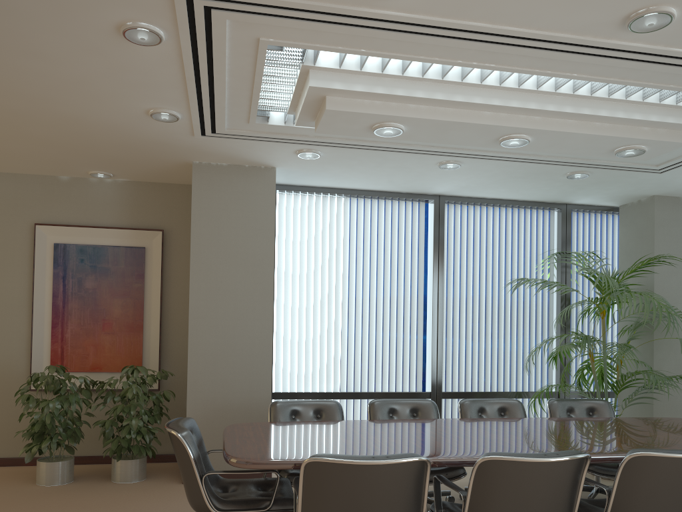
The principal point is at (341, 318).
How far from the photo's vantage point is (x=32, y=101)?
4154mm

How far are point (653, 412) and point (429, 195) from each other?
11.4 ft

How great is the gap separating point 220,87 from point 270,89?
1.10 ft

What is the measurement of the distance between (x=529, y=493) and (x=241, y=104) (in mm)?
3137

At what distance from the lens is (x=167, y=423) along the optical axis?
3.76 meters

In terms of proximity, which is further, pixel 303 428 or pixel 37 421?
pixel 37 421

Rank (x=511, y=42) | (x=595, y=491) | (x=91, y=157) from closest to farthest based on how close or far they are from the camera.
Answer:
1. (x=511, y=42)
2. (x=595, y=491)
3. (x=91, y=157)

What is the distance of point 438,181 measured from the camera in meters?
6.13

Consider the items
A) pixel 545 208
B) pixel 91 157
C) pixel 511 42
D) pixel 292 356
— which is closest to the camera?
pixel 511 42

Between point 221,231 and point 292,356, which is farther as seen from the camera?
point 292,356

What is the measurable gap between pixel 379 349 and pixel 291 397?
45.2 inches

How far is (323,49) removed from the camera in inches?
130

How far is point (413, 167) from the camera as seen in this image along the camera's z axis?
5.65 metres

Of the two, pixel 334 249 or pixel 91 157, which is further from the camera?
pixel 334 249

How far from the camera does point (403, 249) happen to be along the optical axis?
6.78 m

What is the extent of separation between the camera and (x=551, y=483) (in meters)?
2.96

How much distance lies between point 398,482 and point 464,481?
3.21 m

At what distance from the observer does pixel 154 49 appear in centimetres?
335

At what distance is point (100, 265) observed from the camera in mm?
6241

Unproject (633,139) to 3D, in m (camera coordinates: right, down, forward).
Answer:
(2.08, -1.27, 4.17)

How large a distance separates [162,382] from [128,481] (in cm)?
121

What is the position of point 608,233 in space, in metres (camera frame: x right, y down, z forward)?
(3.32, -1.05, 7.28)

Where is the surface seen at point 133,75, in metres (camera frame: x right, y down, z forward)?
(-1.31, -1.53, 3.70)
